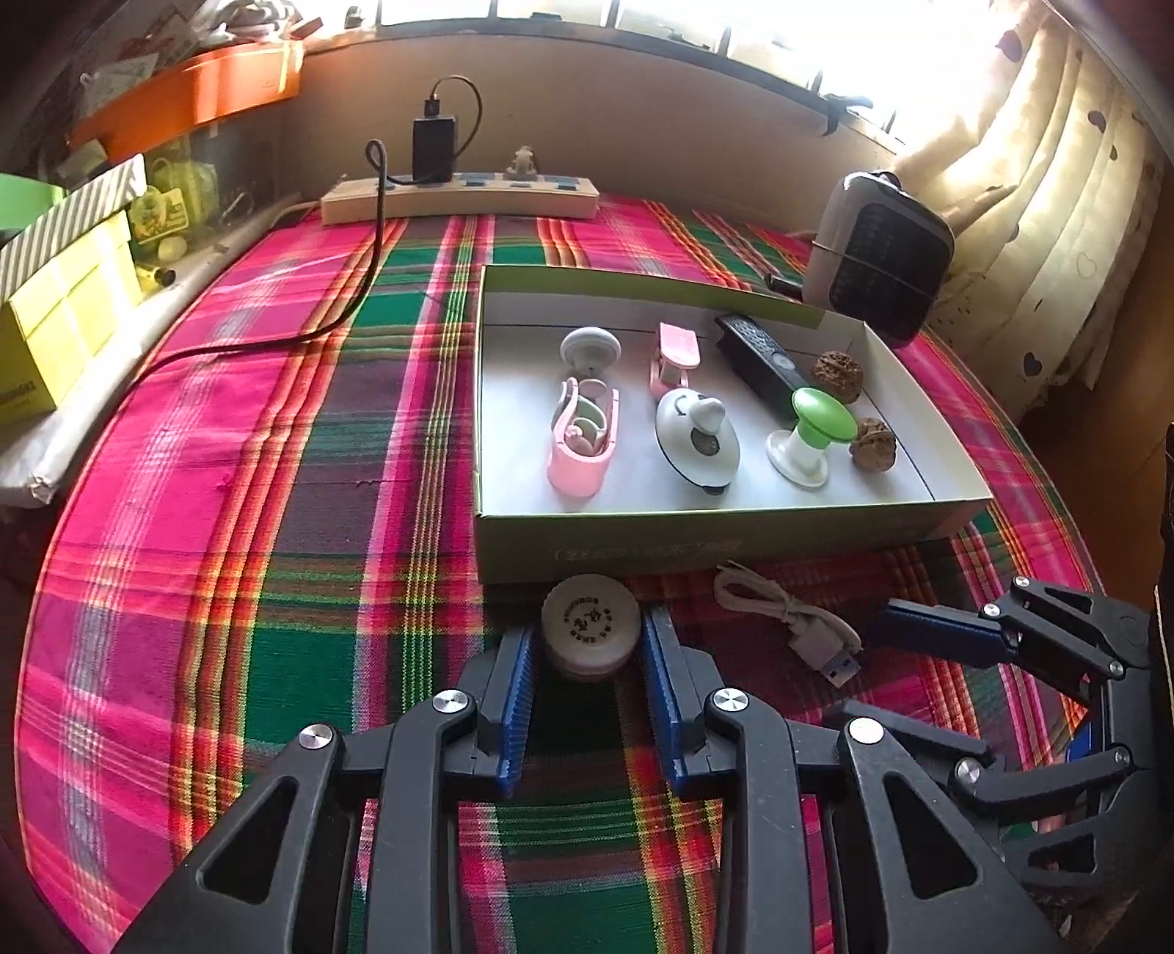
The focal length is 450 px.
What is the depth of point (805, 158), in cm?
42.1
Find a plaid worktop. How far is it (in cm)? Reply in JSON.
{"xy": [221, 477], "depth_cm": 13.7}
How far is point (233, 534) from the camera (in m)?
0.126
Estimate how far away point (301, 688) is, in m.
0.103
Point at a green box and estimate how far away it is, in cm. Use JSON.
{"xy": [660, 546], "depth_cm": 12.7}
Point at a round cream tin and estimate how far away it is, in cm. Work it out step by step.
Pixel: (591, 624)
Endpoints: (541, 627), (641, 627)
Apparent size = 641 - 541 = 100 px
Real size ≈ 2.5 cm
Distance from the camera = focal length * real size / apparent size = 450 * 2.5 / 100 = 11.2 cm
